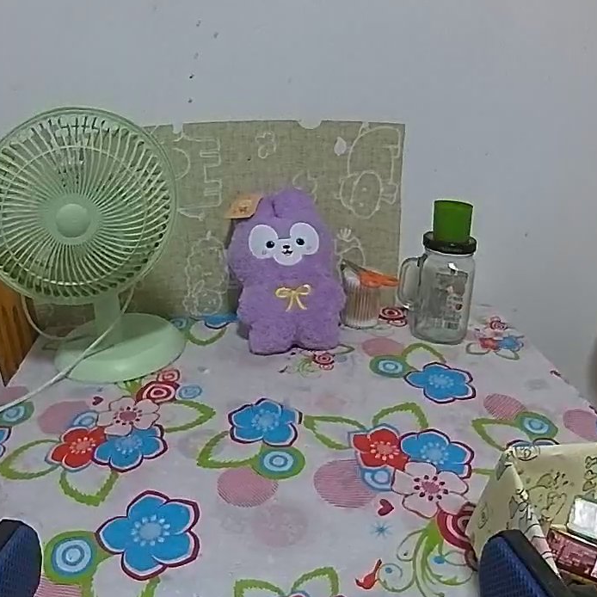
Straight-line distance, the purple plush rabbit at 282,260 to the green fan at 76,190: 27.4cm.
The breadth of the purple plush rabbit is about 12.6cm.
The distance from the camera to the green lid is 61.1cm.
